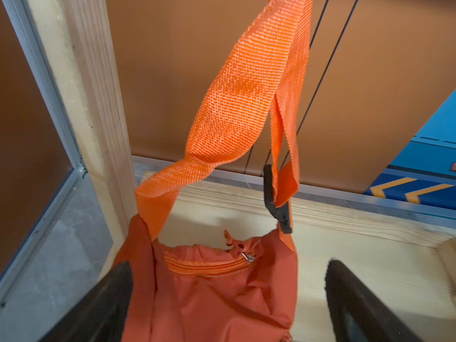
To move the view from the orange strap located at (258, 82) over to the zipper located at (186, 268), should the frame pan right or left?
left
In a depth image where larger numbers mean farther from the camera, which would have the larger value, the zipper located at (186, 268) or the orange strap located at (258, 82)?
the zipper
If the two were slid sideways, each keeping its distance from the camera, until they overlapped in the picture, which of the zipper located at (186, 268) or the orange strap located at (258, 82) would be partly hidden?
the zipper
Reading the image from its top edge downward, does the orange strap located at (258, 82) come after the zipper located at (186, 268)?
no
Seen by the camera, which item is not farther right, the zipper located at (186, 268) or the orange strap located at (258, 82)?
the zipper
